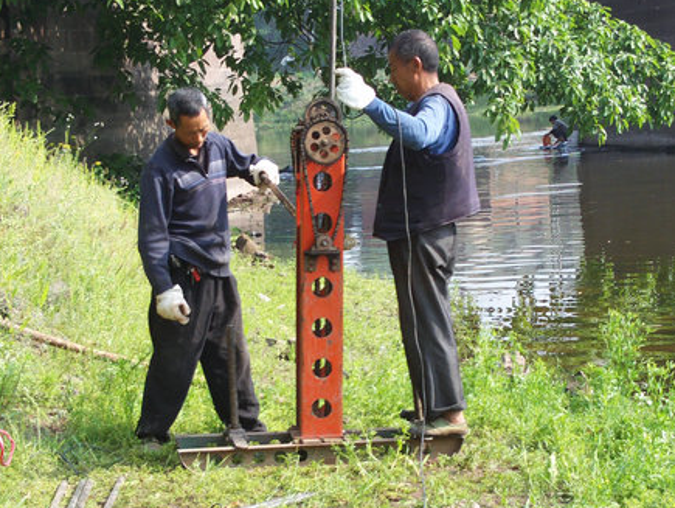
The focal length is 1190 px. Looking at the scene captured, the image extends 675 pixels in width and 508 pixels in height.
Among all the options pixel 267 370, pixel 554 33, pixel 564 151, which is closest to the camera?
pixel 267 370

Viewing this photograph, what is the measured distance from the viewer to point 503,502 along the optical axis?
475 centimetres

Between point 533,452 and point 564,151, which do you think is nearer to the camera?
point 533,452

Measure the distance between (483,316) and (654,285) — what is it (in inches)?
73.7

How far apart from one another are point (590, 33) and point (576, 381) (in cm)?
628

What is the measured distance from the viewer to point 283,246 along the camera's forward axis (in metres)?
14.8

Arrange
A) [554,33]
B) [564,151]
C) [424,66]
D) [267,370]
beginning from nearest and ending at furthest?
[424,66]
[267,370]
[554,33]
[564,151]

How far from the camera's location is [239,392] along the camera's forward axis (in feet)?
18.6

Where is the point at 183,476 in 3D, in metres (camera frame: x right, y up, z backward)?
(-0.65, -0.94, -5.17)

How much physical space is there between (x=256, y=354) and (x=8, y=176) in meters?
2.33

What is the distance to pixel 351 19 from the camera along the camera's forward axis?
35.8ft

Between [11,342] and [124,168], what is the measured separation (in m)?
6.33

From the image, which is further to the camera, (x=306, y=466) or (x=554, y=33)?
(x=554, y=33)

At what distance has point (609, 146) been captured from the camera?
2839cm

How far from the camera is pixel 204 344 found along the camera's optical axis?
219 inches

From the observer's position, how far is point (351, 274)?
11762mm

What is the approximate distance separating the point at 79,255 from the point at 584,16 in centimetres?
713

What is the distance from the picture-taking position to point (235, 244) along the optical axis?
1222cm

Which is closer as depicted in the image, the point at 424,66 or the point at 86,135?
the point at 424,66

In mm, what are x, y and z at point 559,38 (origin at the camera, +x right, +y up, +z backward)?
(2233, 2176, -11825)

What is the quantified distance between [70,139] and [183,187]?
7501mm

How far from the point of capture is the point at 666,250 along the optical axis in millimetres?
12692

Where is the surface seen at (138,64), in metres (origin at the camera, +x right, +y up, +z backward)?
(-2.07, 1.99, -12.69)
